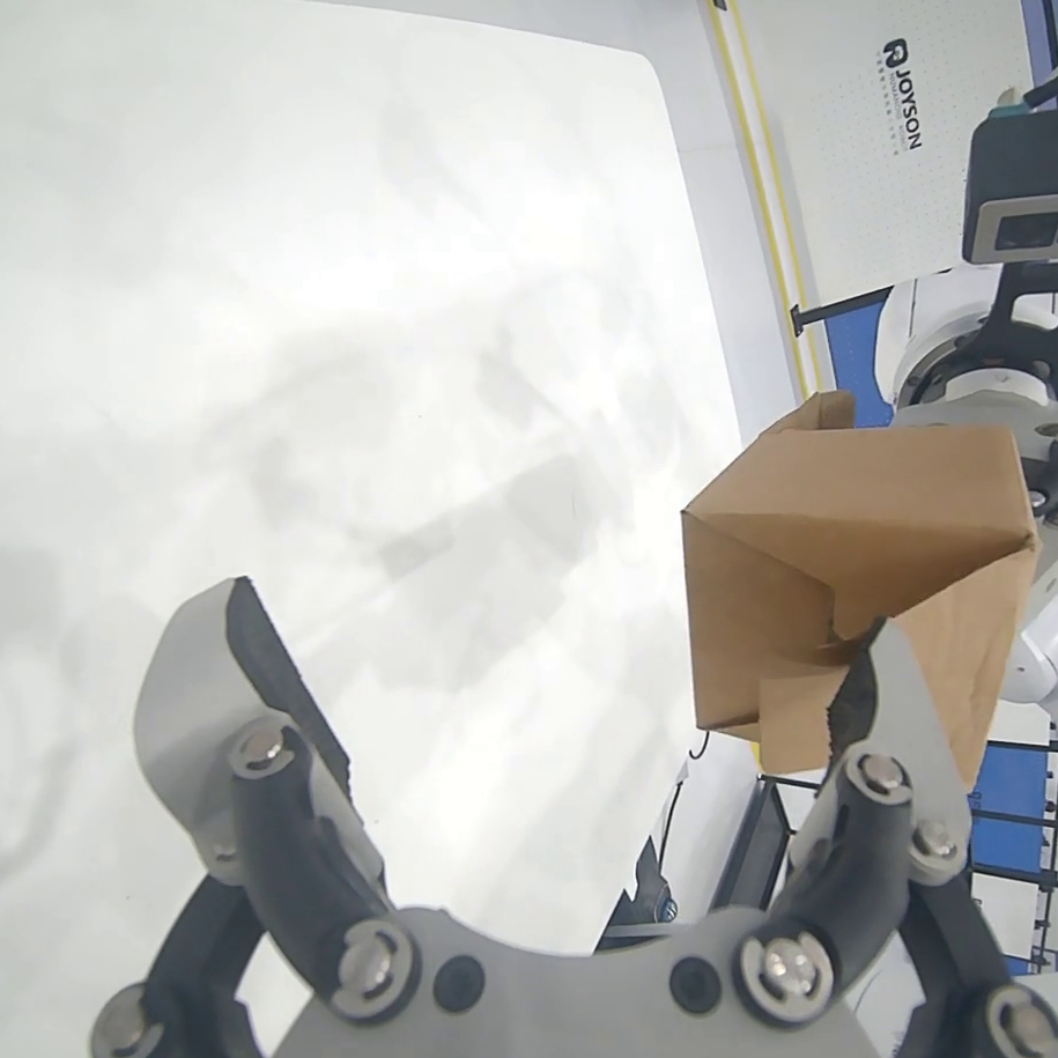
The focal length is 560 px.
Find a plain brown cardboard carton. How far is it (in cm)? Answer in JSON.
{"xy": [830, 527], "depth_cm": 13.5}
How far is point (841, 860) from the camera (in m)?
0.072
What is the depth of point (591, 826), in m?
0.424
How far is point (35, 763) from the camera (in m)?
0.166
